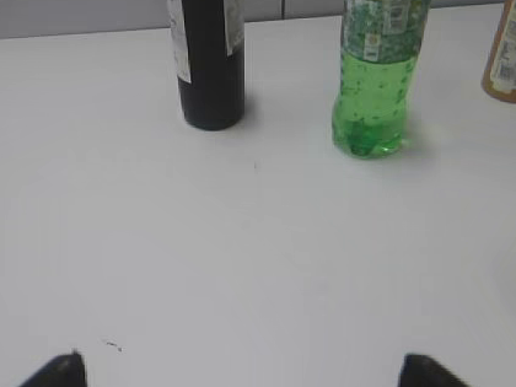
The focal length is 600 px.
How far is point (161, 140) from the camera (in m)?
0.511
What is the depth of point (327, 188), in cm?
46.6
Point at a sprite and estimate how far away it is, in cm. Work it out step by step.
Location: (372, 62)
Opposite edges: (340, 54), (416, 61)
Size in the image = √((416 - 340)² + (61 - 54)²) = 76 px
Actual size ≈ 5.4 cm
Depth = focal length × actual size / size in the image = 600 × 5.4 / 76 = 42.6 cm
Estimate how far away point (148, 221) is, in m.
0.445
